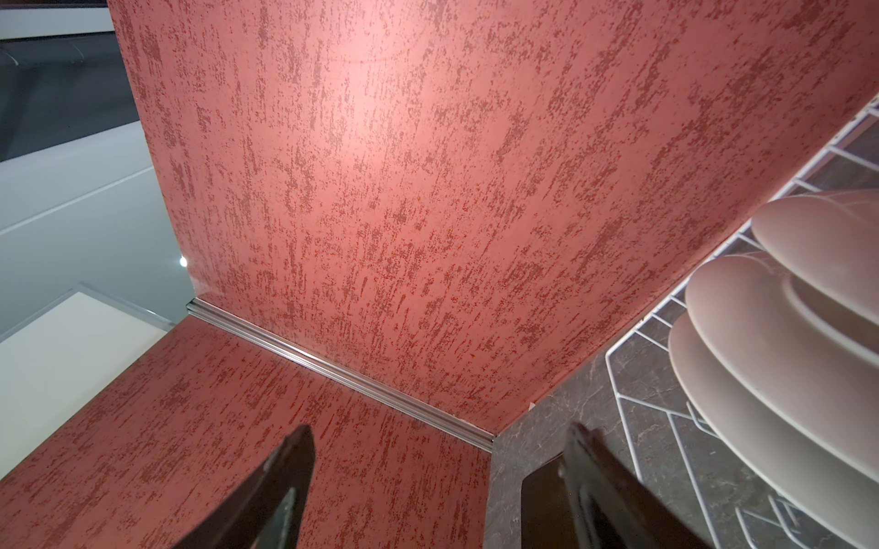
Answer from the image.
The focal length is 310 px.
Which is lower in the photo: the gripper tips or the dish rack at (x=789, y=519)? the dish rack at (x=789, y=519)
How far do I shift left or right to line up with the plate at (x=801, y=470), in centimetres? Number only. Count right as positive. +18.9
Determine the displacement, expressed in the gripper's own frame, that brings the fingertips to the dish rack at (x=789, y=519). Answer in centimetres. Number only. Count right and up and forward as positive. +29.7, -20.4, +7.6
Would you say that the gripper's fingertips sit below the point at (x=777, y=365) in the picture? yes
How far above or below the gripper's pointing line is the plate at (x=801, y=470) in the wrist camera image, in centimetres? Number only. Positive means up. -7.0
